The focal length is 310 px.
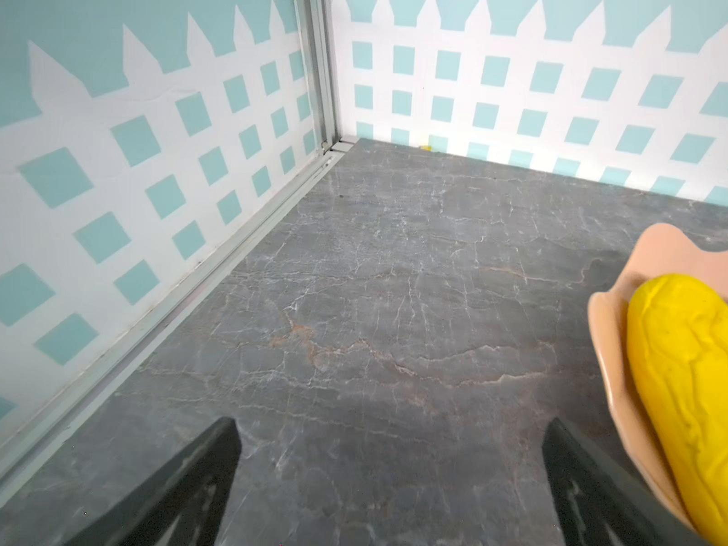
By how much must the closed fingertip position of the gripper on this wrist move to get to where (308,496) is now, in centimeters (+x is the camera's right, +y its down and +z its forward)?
(-3.5, 6.0, 7.0)

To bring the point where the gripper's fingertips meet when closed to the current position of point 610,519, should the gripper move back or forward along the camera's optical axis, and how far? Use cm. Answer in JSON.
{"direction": "back", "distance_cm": 3.1}

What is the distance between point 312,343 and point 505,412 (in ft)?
0.440

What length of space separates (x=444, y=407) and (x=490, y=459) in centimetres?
3.5

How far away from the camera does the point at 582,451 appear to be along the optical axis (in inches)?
2.92

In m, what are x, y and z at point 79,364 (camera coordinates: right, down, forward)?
(-0.229, 0.069, 0.270)

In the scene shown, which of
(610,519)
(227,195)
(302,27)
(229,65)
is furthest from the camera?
(302,27)

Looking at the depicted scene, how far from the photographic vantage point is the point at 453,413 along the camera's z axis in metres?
0.187

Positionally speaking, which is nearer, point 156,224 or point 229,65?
point 156,224

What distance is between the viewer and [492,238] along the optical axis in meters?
0.292

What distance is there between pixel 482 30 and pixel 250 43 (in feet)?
0.867

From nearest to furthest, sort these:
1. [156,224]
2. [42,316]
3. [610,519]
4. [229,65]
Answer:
[610,519]
[42,316]
[156,224]
[229,65]

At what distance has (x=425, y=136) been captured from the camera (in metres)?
0.448

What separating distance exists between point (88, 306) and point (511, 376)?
328 mm

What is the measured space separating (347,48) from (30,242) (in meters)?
0.388

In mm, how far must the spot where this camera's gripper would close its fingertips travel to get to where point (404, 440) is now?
96

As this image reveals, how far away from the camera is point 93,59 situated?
224 millimetres

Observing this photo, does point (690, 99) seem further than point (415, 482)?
Yes

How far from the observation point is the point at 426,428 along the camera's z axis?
0.599ft

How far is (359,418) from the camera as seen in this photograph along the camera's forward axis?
0.189 meters

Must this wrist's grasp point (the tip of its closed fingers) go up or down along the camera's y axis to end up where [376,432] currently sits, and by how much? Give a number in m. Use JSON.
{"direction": "down", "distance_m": 0.040}

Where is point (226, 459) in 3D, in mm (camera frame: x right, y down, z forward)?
(-40, 51, 95)

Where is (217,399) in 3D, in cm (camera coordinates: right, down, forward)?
(-9.1, 7.4, 20.2)

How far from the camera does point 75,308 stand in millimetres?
257

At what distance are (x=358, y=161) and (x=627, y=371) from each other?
34.2cm

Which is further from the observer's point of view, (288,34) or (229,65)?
(288,34)

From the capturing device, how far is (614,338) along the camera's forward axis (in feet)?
0.502
